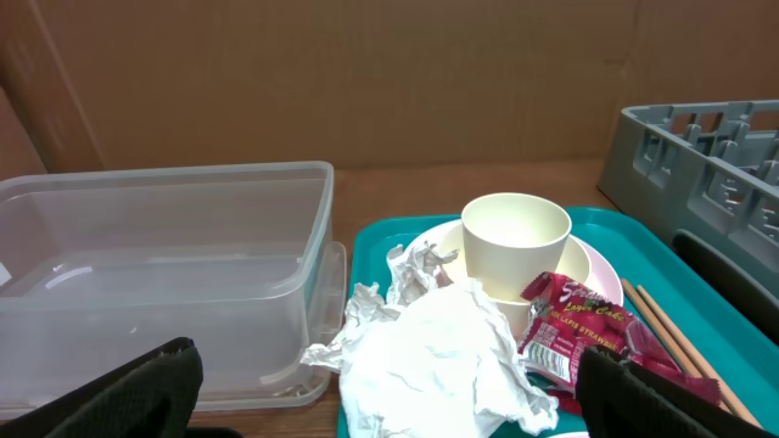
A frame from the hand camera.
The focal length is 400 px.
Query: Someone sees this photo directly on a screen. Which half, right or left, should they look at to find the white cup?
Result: right
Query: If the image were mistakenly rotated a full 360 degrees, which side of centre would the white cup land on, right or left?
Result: right
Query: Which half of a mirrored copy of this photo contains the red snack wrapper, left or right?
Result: left
